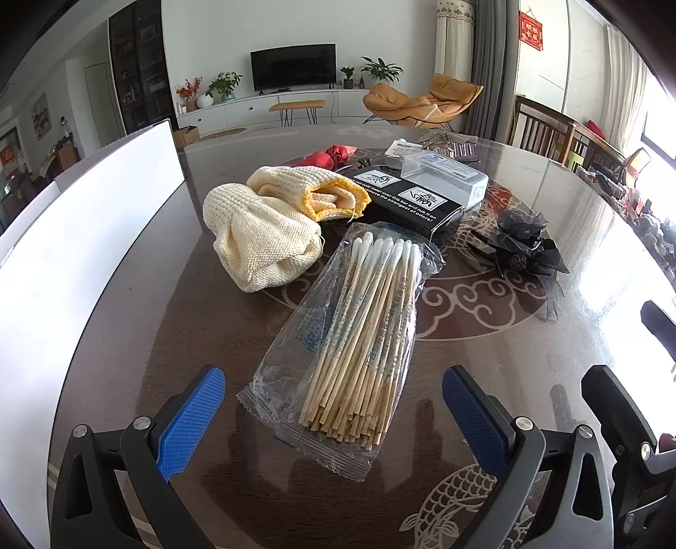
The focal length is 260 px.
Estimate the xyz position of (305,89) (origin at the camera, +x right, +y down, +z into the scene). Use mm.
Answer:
(-279, -2231, 2194)

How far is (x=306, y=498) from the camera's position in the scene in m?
0.091

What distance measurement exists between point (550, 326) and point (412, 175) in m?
0.211

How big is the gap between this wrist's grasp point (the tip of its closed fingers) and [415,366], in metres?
0.047

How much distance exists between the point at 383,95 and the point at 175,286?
2248 millimetres

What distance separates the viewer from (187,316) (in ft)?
0.522

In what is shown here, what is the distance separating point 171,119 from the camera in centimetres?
212.6

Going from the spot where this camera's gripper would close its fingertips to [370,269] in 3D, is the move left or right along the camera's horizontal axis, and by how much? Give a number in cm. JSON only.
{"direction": "right", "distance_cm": 2.2}

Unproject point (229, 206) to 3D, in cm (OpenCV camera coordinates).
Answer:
(-6.9, -5.9, 16.0)

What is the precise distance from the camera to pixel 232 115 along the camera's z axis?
7.185 feet

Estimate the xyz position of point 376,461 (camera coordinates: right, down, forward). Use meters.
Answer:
(0.021, 0.079, 0.102)

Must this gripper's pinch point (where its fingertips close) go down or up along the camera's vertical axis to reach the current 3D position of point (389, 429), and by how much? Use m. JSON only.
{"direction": "down", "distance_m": 0.032}

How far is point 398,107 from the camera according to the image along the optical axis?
1468mm

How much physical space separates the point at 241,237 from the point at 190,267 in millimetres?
81

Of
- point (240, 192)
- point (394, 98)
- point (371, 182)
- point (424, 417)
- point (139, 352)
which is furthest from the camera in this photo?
point (394, 98)

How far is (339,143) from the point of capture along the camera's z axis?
382 millimetres

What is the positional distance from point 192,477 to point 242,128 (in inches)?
118.23

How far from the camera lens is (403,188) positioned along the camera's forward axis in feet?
0.641

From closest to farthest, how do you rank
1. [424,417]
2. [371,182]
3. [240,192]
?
[424,417], [240,192], [371,182]

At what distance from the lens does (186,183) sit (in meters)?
0.311

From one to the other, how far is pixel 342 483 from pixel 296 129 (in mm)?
578

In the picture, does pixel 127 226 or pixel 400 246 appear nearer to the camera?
pixel 400 246

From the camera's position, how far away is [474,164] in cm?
34.6

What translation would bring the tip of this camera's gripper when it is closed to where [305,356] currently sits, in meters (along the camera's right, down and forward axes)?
(-0.013, -0.002, 0.000)

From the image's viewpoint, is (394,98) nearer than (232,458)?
No

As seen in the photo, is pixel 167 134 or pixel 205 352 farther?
pixel 167 134

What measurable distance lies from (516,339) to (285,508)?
168 millimetres
